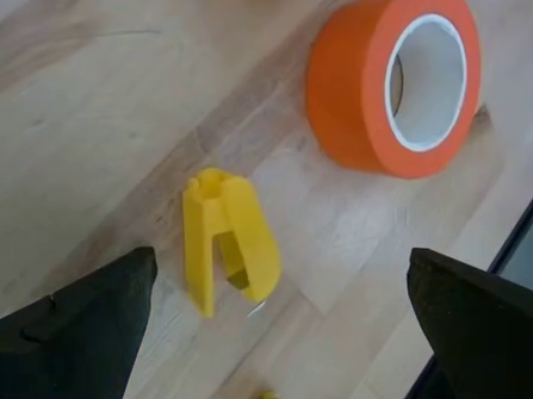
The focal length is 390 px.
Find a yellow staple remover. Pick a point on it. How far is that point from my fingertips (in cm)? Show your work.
Where the fingertips would meet: at (277, 259), depth: about 11.0 cm
Yellow staple remover: at (228, 247), depth: about 10.7 cm
Ahead = object depth - fingertip depth = 10.7 - 11.0 = -0.3 cm
Right of the fingertips: about -1.4 cm
Down from the fingertips: about -0.4 cm
Total distance = sqrt(ahead^2 + right^2 + down^2) = sqrt((-0.3)^2 + (-1.4)^2 + (-0.4)^2) = 1.5 cm
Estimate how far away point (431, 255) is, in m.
0.10
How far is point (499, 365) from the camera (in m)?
0.07
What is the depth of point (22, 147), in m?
0.09
